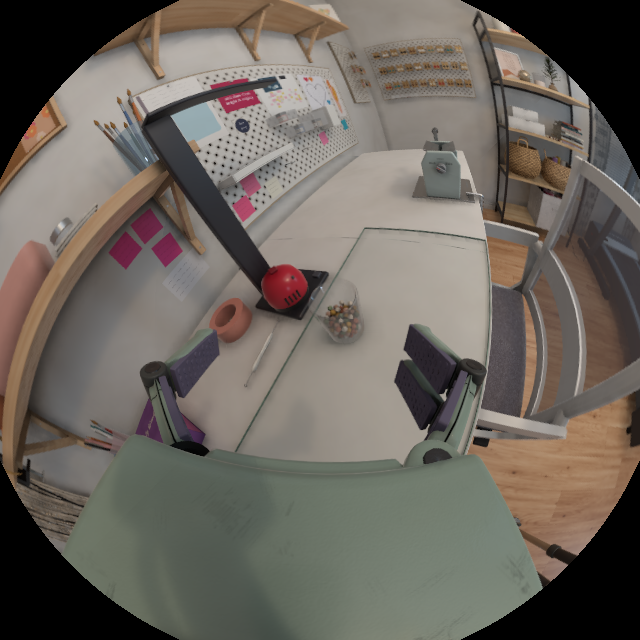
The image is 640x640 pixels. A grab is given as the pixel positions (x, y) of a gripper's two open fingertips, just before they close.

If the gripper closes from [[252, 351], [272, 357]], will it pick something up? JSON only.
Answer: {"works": true}

